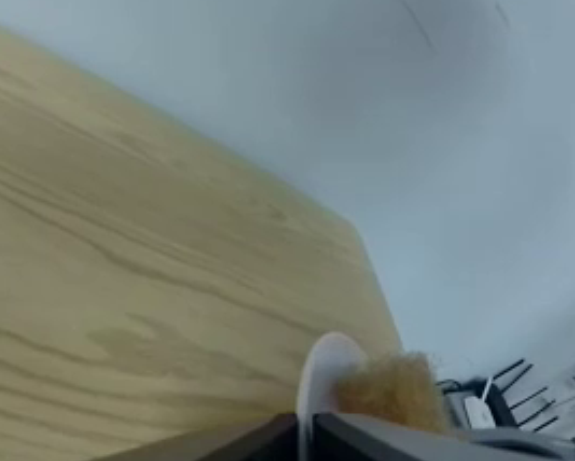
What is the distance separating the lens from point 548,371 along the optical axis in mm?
1139

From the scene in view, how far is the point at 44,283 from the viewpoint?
13.5 cm

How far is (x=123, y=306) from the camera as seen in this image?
0.514 feet

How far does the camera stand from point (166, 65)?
0.29 meters

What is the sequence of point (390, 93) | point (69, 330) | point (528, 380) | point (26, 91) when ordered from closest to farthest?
point (69, 330) → point (26, 91) → point (390, 93) → point (528, 380)

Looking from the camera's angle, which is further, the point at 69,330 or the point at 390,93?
the point at 390,93

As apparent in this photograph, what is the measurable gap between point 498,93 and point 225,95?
1.082 feet

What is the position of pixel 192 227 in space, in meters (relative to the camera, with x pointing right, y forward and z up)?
(-0.070, 0.234, 0.003)

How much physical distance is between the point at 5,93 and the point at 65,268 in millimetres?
160

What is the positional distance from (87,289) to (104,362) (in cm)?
4.0

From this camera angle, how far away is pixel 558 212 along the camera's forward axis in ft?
1.65

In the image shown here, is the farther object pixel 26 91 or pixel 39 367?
pixel 26 91

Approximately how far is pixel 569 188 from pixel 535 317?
480 mm

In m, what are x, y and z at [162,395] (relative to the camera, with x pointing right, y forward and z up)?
(-0.060, 0.139, -0.079)

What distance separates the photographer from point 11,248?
0.437 feet

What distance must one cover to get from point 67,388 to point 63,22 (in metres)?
0.32

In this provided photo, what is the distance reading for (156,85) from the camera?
0.30 metres

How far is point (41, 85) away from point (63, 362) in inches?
9.10

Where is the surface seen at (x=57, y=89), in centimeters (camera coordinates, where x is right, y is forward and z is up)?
(-19.3, 23.0, 12.0)

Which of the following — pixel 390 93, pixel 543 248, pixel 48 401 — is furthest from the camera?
pixel 543 248

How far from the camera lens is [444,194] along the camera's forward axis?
44.4 centimetres

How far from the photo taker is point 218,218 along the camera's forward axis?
261 mm

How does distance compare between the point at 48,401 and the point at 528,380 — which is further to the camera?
the point at 528,380
